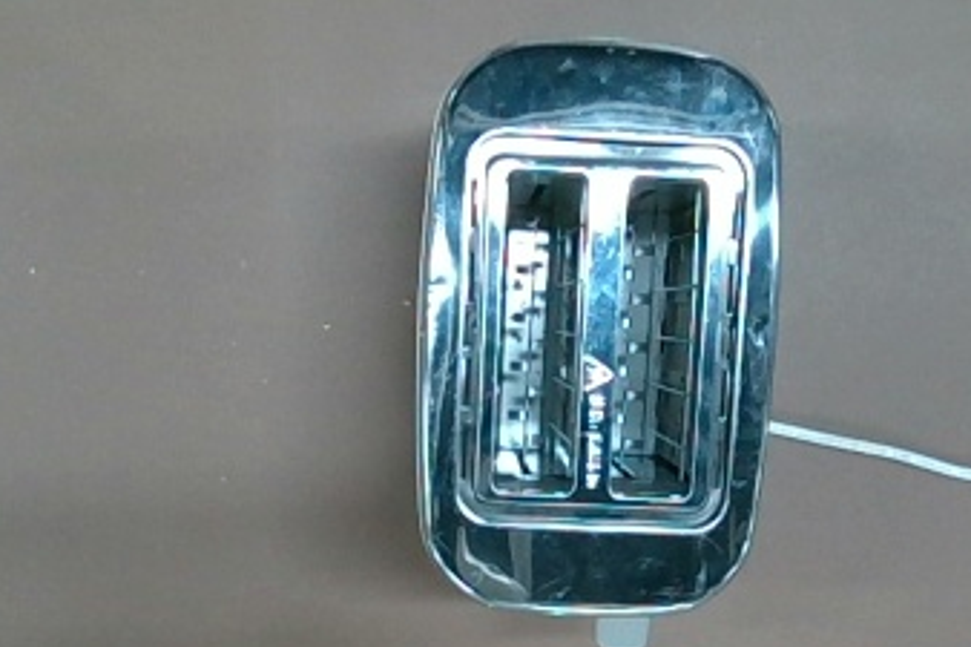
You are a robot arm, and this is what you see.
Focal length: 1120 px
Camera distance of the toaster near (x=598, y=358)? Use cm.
48.3
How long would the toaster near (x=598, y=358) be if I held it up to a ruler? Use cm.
24.7
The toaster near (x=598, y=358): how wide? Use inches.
6.0
